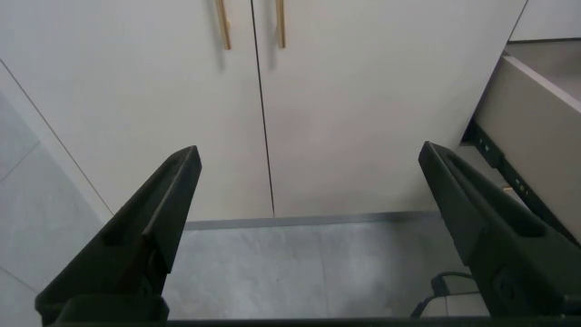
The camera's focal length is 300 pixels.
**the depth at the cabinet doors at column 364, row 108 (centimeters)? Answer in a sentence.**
The camera is separated from the cabinet doors at column 364, row 108 by 56.1 centimeters.

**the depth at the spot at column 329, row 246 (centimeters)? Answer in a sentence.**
The camera is separated from the spot at column 329, row 246 by 87.5 centimeters.

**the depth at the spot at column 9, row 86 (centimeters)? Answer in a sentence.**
The camera is separated from the spot at column 9, row 86 by 47.5 centimeters.

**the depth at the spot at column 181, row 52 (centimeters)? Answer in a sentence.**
The camera is separated from the spot at column 181, row 52 by 45.9 centimeters.

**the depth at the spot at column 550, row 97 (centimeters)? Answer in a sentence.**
The camera is separated from the spot at column 550, row 97 by 43.4 centimeters.

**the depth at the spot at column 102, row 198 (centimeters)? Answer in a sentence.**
The camera is separated from the spot at column 102, row 198 by 68.2 centimeters.

